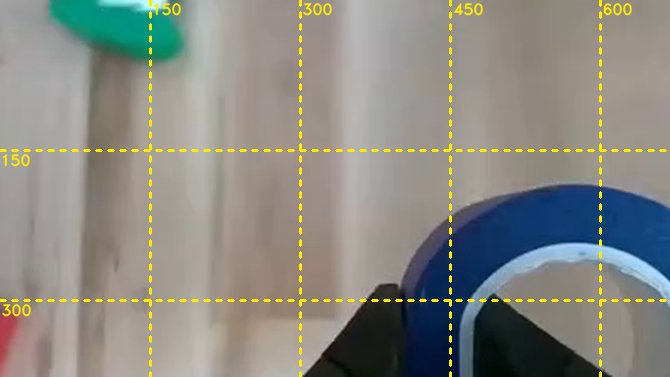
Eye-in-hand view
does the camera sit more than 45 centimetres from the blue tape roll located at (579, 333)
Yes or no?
No.
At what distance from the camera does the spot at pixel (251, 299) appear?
18.9 centimetres.
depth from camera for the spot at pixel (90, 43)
19.9 centimetres.
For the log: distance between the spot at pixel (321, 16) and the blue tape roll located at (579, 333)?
14.3 centimetres.
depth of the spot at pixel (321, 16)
19.7 centimetres.
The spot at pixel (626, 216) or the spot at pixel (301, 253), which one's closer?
The spot at pixel (626, 216).
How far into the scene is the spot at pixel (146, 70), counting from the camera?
19.8 centimetres.
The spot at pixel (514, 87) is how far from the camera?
19.1 centimetres.
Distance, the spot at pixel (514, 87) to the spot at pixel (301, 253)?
9.5 centimetres.
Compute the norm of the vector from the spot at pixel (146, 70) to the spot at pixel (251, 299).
8.7 centimetres.
